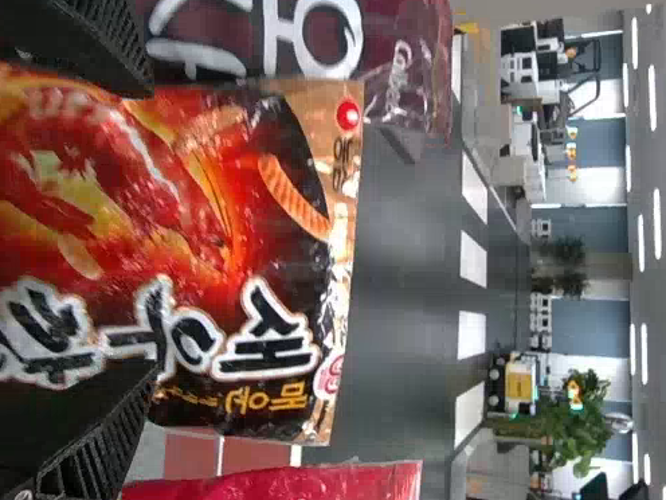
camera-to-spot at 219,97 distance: 8.5 inches
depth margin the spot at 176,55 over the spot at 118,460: 3.4 inches
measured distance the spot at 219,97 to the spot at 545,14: 86.7 inches
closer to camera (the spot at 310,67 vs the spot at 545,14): the spot at 310,67
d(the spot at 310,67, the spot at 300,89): 0.8 inches
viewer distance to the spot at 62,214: 7.7 inches
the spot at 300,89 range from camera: 9.0 inches
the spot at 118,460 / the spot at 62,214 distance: 3.7 inches
